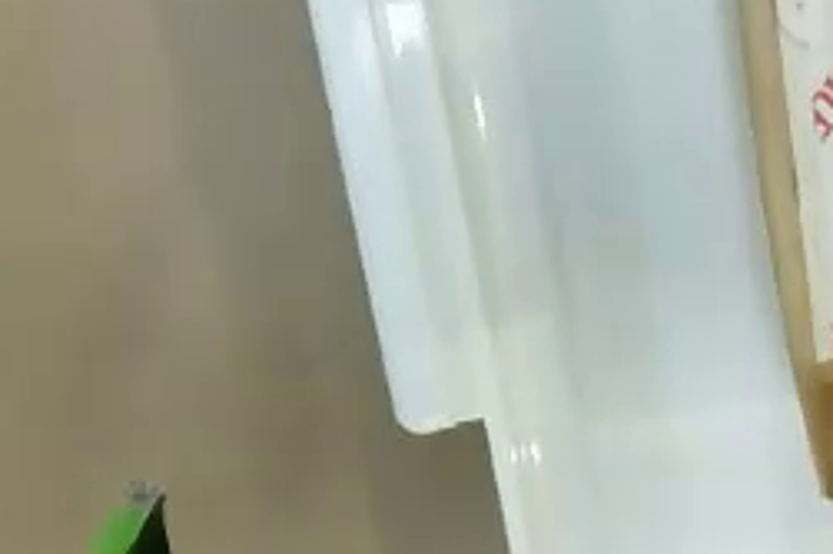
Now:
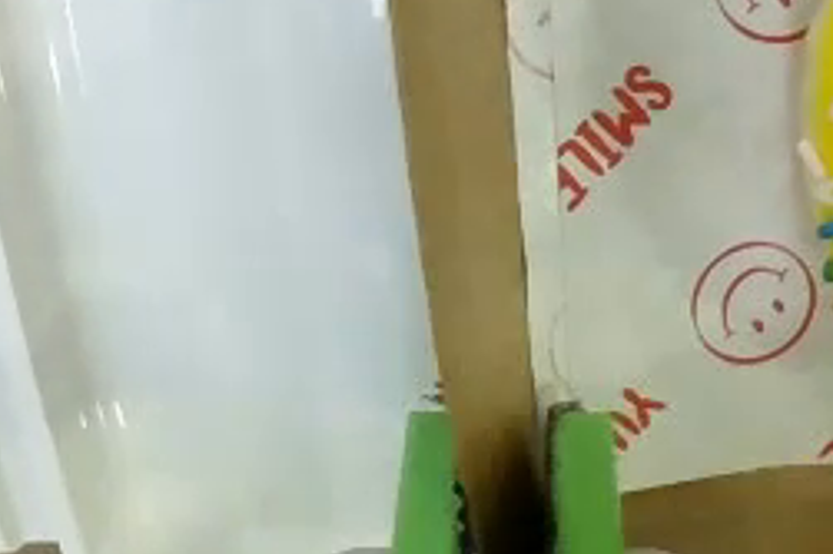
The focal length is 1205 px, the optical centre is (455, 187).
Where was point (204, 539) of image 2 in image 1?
[552, 421]
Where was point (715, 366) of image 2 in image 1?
out of view
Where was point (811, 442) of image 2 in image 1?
out of view
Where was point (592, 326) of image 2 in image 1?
out of view
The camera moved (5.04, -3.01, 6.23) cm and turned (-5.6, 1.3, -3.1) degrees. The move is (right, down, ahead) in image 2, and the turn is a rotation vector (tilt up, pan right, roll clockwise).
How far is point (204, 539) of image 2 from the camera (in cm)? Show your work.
Same point in image 1: (552, 421)
Lens distortion: too large to triangulate
Estimated depth ~ 17.7 cm
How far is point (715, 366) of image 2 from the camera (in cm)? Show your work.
Same point in image 1: out of view, so can't triangulate
Estimated depth ~ 16.6 cm
